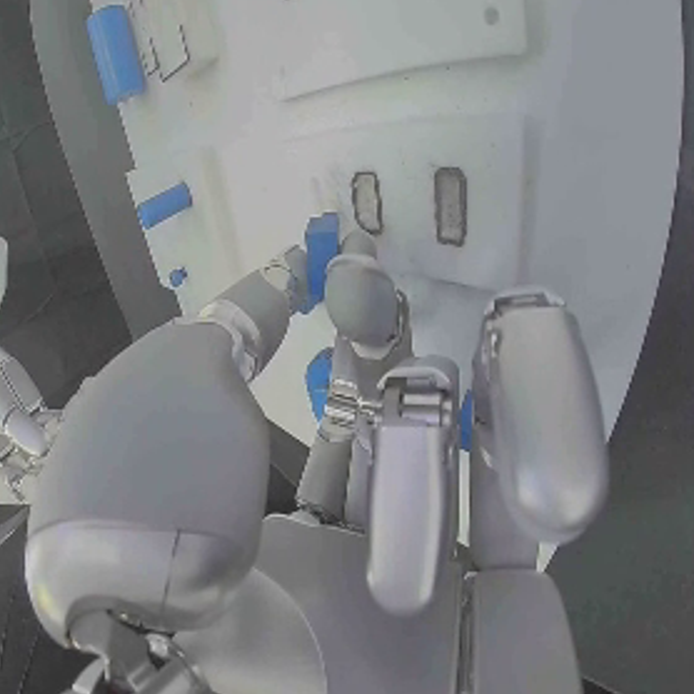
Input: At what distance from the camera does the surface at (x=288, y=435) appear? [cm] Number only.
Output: 31.5
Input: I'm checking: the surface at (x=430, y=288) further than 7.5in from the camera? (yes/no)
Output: no
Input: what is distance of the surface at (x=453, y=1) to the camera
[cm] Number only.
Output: 8.5
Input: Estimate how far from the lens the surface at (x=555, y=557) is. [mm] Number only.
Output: 173
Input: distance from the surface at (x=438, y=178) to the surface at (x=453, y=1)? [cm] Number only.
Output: 5.0
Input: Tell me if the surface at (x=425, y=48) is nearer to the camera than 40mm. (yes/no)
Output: no
